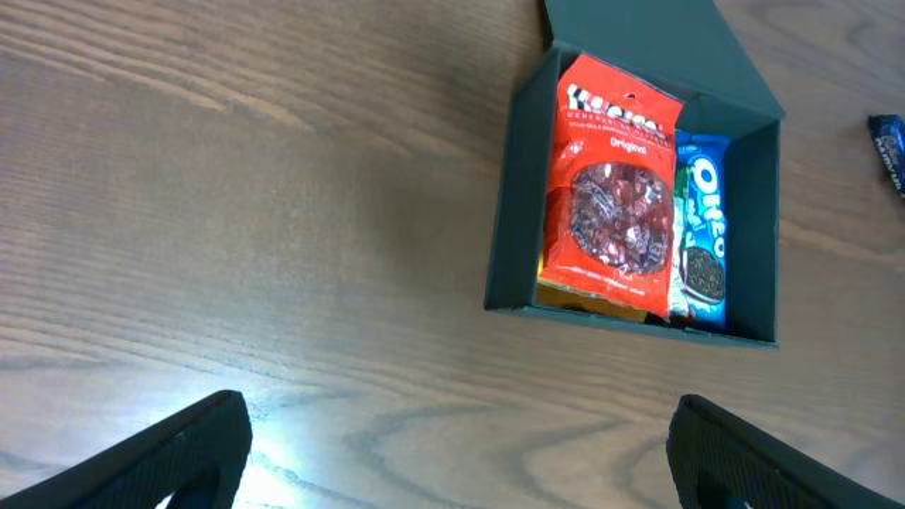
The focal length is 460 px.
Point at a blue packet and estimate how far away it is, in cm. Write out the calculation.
Location: (699, 147)
Opposite edges: (685, 230), (728, 231)
Apparent size = √((728 − 685)² + (231 − 230)²) = 43 px
Physical size ≈ 3.6 cm
Depth = focal length × physical size ÷ apparent size = 460 × 3.6 ÷ 43 = 38.5 cm
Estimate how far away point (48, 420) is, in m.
0.277
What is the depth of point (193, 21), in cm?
32.9
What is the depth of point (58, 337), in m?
0.284
